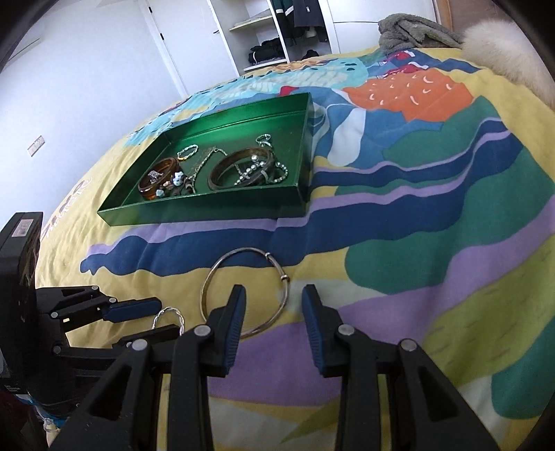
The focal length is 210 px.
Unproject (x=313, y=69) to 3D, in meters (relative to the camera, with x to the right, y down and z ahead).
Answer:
(0.118, -0.495, 0.494)

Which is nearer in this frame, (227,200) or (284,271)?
(284,271)

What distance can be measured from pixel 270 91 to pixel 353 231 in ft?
1.292

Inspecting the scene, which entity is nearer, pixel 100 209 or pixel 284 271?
pixel 284 271

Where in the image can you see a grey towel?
(412, 31)

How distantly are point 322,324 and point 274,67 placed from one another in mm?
1049

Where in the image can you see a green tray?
(207, 212)

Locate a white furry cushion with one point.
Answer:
[502, 59]

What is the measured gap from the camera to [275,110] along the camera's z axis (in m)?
0.299

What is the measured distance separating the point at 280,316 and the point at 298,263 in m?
0.037

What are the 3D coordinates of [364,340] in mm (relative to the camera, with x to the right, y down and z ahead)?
(33, 39, 66)

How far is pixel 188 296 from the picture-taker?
0.153 metres

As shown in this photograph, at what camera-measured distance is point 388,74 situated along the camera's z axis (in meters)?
0.299

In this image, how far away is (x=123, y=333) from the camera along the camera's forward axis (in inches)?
5.62

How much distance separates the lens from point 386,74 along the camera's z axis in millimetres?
315

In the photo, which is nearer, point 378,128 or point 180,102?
point 378,128

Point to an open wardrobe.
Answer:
[278,31]

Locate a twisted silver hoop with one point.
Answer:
[169, 315]

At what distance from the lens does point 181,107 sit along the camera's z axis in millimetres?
648

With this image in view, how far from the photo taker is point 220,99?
1.612 ft

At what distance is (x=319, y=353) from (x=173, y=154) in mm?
379

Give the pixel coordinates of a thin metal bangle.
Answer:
(285, 293)

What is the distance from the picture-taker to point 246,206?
0.171 metres
